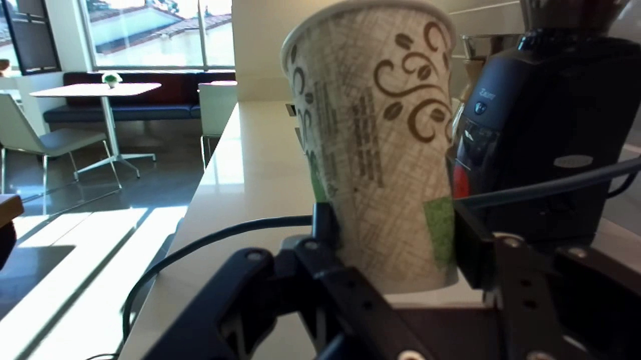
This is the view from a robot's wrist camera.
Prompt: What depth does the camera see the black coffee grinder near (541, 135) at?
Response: ~35.9 centimetres

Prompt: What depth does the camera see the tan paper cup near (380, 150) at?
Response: ~14.0 centimetres

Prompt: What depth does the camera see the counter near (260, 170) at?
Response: ~69.7 centimetres

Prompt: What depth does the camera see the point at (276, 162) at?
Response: ~74.4 centimetres

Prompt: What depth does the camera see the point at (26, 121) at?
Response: ~220.2 centimetres

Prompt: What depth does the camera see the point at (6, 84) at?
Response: ~293.8 centimetres

